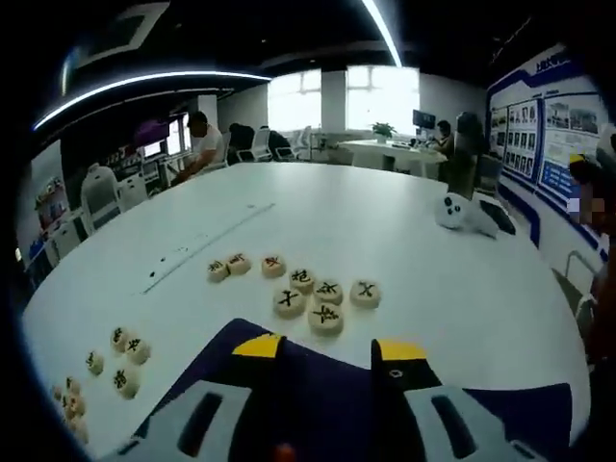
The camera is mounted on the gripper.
So how far away from us is the point at <355, 95> in this picture? Tell me briefly. The depth is 11.6 feet.
So how far away from us is the point at <227, 141> in this picture? Tell me briefly. The depth is 6.1 feet.
So how far away from us is the point at <423, 135> in this picture? Tell me briefly. The depth is 11.0 feet.
So how far away from us is the point at <222, 197> in this picture? Tell me briefly. The depth is 1.5 feet.
So how far away from us is the point at <394, 207> in this picture? Tell me briefly. The depth is 1.2 feet.
So how far away from us is the point at <263, 79> in this picture? Tell me briefly. The depth is 12.3 feet.
Determine the distance from the point at <263, 79> to the point at <388, 363>. Tell me briefly. About 19.6 feet apart.
